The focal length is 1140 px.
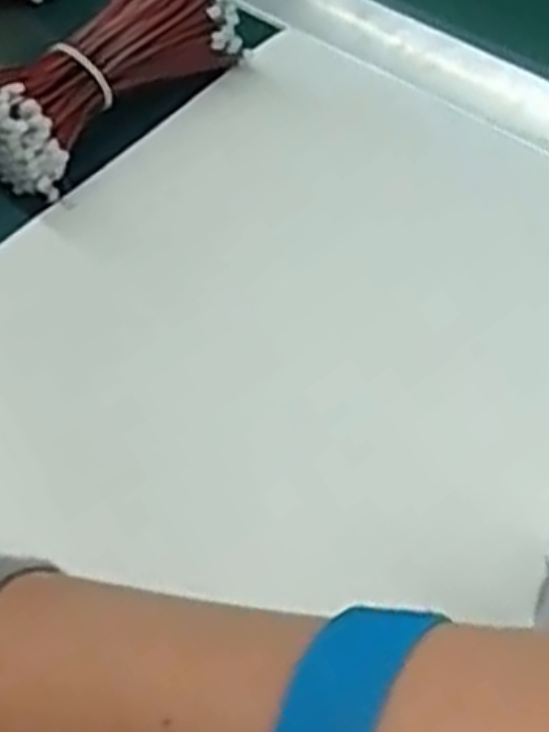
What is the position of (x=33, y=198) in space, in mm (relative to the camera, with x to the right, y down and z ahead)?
(-98, -69, 465)

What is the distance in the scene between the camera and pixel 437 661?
22.1 centimetres

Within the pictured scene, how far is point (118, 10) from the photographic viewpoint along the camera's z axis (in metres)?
0.47

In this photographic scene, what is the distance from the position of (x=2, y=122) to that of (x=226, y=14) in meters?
0.11

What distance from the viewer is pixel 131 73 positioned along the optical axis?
0.47 meters

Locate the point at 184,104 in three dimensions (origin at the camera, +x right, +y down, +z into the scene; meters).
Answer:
(-0.039, -0.114, 0.491)

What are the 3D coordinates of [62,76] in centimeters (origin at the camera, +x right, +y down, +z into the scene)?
(-8.5, -11.6, 45.3)

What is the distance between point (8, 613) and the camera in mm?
254

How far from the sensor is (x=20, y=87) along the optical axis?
44.0cm

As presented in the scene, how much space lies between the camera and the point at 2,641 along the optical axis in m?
0.25

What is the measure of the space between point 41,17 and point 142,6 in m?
0.10

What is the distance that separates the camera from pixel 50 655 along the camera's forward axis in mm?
247

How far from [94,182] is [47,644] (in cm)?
26.2

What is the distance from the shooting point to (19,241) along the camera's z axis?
0.45 meters

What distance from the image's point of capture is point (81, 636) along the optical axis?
0.25 m

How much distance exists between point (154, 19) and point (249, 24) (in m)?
0.05
